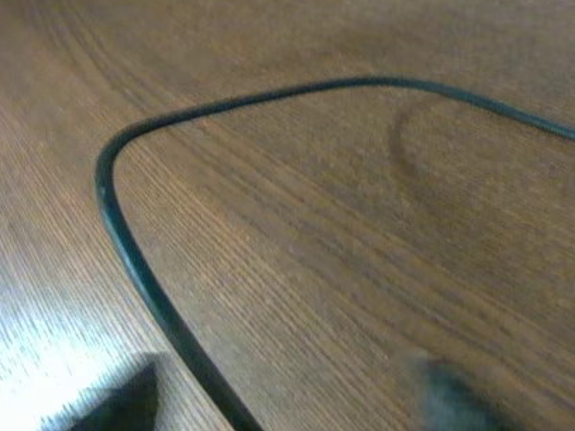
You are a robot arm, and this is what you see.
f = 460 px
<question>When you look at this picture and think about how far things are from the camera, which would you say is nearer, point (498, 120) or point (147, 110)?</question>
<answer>Pretty sure it's point (498, 120).</answer>
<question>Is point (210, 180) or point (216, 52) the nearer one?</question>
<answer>The closer one is point (210, 180).</answer>
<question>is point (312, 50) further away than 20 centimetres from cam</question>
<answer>yes</answer>
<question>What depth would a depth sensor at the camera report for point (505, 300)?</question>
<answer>Roughly 15 centimetres.</answer>
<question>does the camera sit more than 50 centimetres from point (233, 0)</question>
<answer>no</answer>
